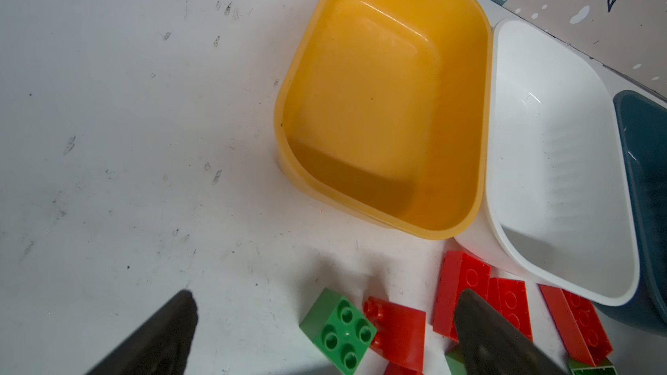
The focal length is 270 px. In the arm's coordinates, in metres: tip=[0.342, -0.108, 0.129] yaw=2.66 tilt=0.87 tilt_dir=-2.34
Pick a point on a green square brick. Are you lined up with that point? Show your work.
Green square brick: at (337, 327)
Where the gripper would land, going straight down: (270, 278)
Offset right in the picture ≈ 0.037 m
Offset up in the picture ≈ -0.025 m
Picture right, in the arm's axes = (cos(yaw), sin(yaw)) = (cos(2.66), sin(2.66)) = (-0.886, 0.463)
Picture up, in the arm's axes = (-sin(yaw), cos(yaw)) = (-0.463, -0.886)
Move = offset right * picture right + offset up * picture up = 0.037 * (-0.886, 0.463) + (-0.025) * (-0.463, -0.886) = (-0.021, 0.039) m
Goal = tip + move = (0.342, -0.108) + (-0.021, 0.039) = (0.321, -0.069) m
Length of the move = sqrt((-0.021)^2 + 0.039^2) = 0.044 m
Lined up (within 0.02 m)? 0.044 >= 0.02, so no
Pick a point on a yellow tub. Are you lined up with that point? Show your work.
Yellow tub: at (382, 104)
Where the gripper would land, going straight down: (270, 278)
Offset right in the picture ≈ 0.103 m
Offset up in the picture ≈ 0.150 m
Picture right, in the arm's axes = (cos(yaw), sin(yaw)) = (cos(2.66), sin(2.66)) = (-0.886, 0.463)
Picture up, in the arm's axes = (-sin(yaw), cos(yaw)) = (-0.463, -0.886)
Move = offset right * picture right + offset up * picture up = 0.103 * (-0.886, 0.463) + 0.150 * (-0.463, -0.886) = (-0.161, -0.085) m
Goal = tip + move = (0.342, -0.108) + (-0.161, -0.085) = (0.181, -0.193) m
Length of the move = sqrt((-0.161)^2 + (-0.085)^2) = 0.182 m
Lined up (within 0.02 m)? 0.182 >= 0.02, so no
